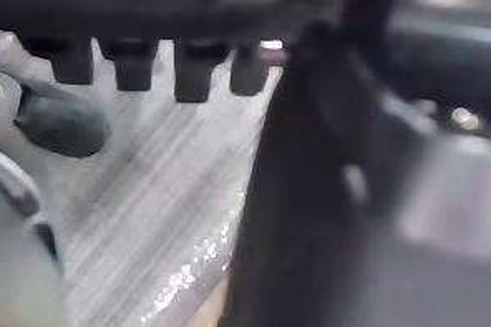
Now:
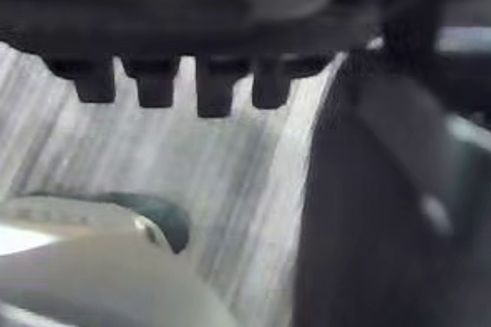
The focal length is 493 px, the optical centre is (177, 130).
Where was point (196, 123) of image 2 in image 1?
hidden
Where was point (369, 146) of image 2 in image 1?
on the gripper
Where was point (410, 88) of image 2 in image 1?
on the gripper
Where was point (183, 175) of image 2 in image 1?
[108, 86]
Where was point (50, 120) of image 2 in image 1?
out of view
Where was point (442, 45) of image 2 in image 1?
moved
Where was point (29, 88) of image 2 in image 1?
out of view
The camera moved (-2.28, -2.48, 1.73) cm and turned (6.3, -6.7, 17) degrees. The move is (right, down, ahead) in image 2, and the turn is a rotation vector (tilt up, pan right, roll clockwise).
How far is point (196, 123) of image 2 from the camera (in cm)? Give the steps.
In image 1: hidden, so can't triangulate
Depth ~ 59.4 cm
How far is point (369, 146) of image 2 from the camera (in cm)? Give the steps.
In image 1: it moves with the camera, so can't triangulate
Depth ~ 5.2 cm
